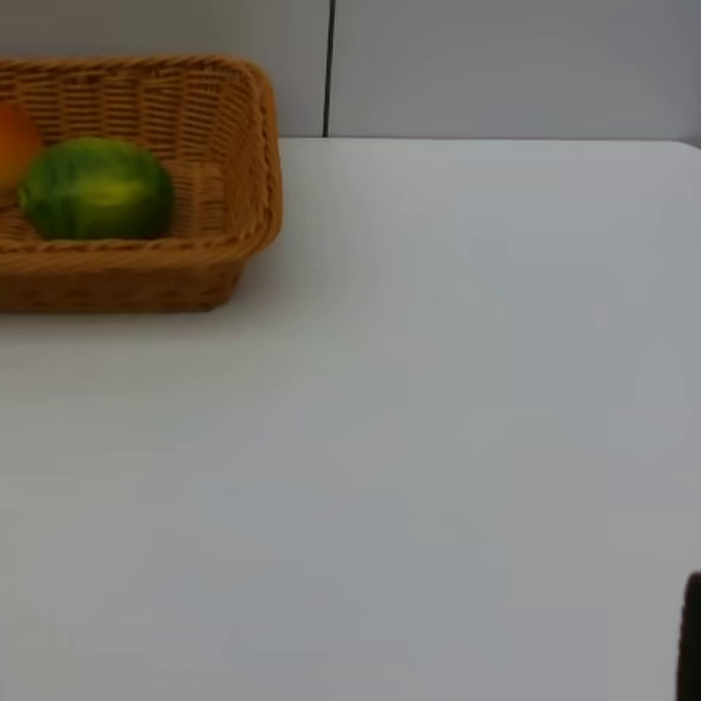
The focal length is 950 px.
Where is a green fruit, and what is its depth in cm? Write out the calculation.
Position in the image: (88, 189)
Opposite edges: (19, 188), (172, 188)
Span in the image = 172 − 19 = 153 px
Real span ≈ 8.4 cm
Distance from the camera = focal length × real span / span in the image = 950 × 8.4 / 153 = 52.2 cm
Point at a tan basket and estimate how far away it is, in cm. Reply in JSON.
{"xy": [200, 111], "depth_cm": 63.0}
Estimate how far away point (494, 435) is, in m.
0.488
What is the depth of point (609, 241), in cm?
60.4
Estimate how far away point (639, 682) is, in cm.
39.7
